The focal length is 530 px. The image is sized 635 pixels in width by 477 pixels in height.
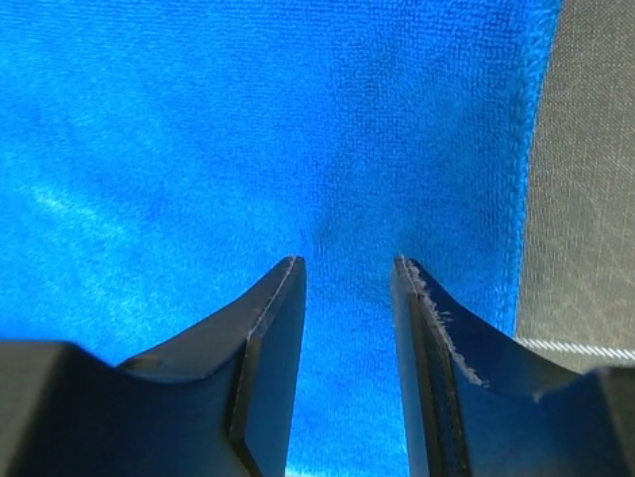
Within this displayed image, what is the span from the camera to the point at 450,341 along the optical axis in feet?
0.287

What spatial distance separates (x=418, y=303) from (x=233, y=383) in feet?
0.167

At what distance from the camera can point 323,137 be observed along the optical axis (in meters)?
0.149

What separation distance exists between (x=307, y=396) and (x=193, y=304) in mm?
52

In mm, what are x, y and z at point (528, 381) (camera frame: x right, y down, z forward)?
(27, 18, 67)

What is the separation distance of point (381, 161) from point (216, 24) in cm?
6.0

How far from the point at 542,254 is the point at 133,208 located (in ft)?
0.435

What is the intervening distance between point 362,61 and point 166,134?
68mm

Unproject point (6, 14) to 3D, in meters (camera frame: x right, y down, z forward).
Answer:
(-0.099, -0.072, 0.171)

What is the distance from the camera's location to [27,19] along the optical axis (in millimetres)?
169

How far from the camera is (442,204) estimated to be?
14.5 centimetres

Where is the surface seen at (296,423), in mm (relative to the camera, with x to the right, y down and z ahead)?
(-7, 66, 194)

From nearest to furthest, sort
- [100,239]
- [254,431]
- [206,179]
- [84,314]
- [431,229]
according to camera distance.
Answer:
[254,431], [431,229], [206,179], [100,239], [84,314]

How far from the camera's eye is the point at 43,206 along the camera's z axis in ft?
0.652

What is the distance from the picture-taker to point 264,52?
14.5 cm

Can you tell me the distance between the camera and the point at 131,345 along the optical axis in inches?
8.47

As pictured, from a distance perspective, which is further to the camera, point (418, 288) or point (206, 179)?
point (206, 179)

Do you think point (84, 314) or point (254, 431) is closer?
point (254, 431)

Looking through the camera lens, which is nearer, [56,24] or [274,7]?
[274,7]

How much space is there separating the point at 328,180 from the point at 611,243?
81 mm

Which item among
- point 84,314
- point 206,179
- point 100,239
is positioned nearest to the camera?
point 206,179

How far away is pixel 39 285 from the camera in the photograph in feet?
0.725

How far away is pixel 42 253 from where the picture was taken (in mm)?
211
